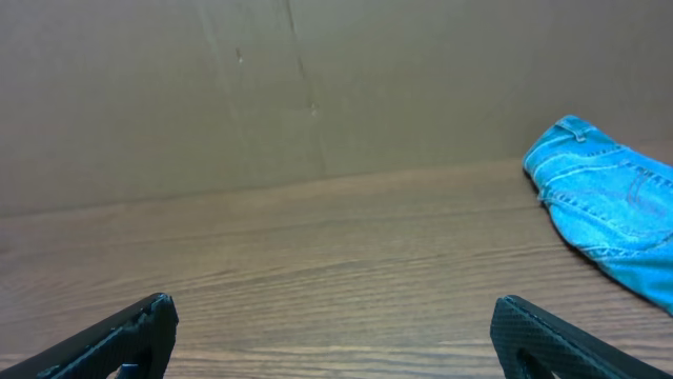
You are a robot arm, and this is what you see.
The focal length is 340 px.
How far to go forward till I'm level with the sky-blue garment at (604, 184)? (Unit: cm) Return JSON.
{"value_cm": 29.7}
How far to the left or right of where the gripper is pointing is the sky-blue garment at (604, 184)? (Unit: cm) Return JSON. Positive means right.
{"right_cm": 32.0}
